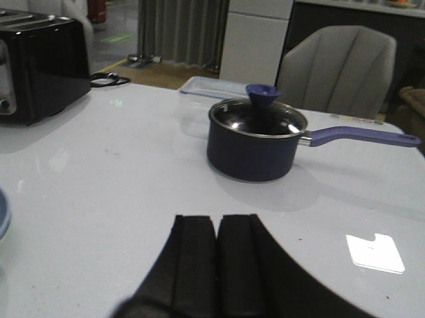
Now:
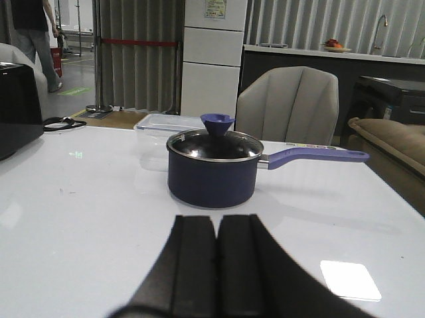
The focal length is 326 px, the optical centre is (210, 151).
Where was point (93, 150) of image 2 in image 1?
[136, 110]
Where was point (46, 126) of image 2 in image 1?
[93, 81]
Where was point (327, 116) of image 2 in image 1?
[378, 84]
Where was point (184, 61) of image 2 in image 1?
[230, 11]
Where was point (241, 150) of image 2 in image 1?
[284, 125]
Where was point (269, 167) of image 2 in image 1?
[311, 145]
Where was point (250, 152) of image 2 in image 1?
[293, 128]
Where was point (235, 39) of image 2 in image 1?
out of view
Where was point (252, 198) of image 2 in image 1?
[289, 174]
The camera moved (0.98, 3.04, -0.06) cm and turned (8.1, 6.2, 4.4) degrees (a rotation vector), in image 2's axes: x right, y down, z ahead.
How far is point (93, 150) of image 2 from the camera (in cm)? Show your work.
Same point in image 1: (136, 110)
Lens distortion: small
Without the rotation = (136, 110) rotated by (-8.1, -6.2, -4.4) degrees = (97, 163)
Parallax in y = 163 - 150 = 13 px
Pixels from centre = 163 - 151 = 12 px
Depth = (focal length * move down - pixels from centre * move ahead) / parallax = (326 * 3.04 - 12 * (-0.06)) / 13 = (991.04 - (-0.72)) / 13 = 991.76 / 13 = 76.3 cm
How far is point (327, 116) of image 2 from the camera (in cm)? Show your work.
Same point in image 1: (378, 84)
Lens distortion: small
Without the rotation = (378, 84) rotated by (-8.1, -6.2, -4.4) degrees = (329, 122)
Parallax in y = 122 - 116 = 6 px, too small to triangulate
Depth: about 145.4 cm
